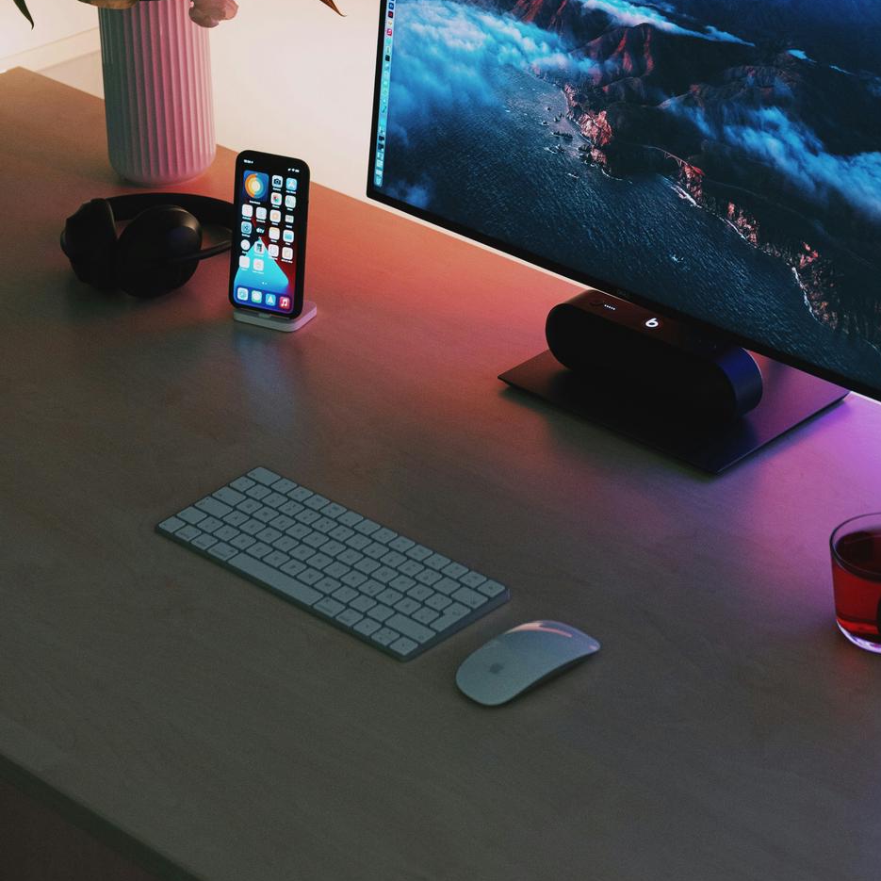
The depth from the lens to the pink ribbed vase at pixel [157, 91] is 2.713 m.
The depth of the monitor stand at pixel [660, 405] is 2.408 m.
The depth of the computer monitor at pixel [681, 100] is 2.324 m.
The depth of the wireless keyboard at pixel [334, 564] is 2.191 m.
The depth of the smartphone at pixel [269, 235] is 2.522 m.
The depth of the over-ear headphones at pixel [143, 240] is 2.521 m.
